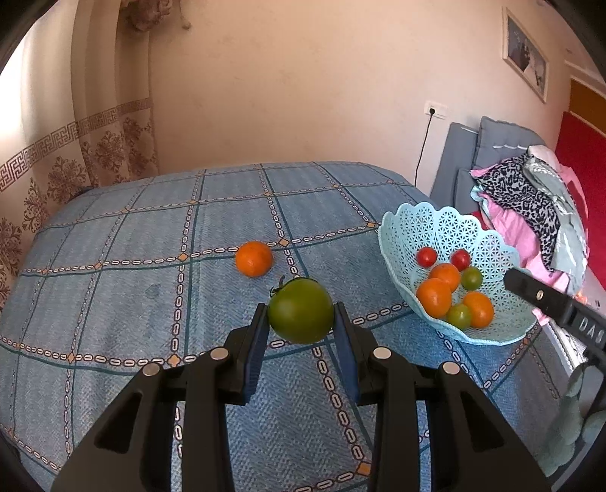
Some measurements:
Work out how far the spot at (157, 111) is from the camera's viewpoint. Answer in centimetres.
Approx. 78.4 cm

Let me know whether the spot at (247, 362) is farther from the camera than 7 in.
No

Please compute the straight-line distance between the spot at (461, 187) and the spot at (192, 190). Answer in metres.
Approx. 1.477 m

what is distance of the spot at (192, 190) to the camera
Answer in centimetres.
Approx. 37.8 cm

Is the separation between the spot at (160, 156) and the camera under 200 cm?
Yes

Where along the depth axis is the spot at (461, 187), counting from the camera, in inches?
Approx. 46.2 in

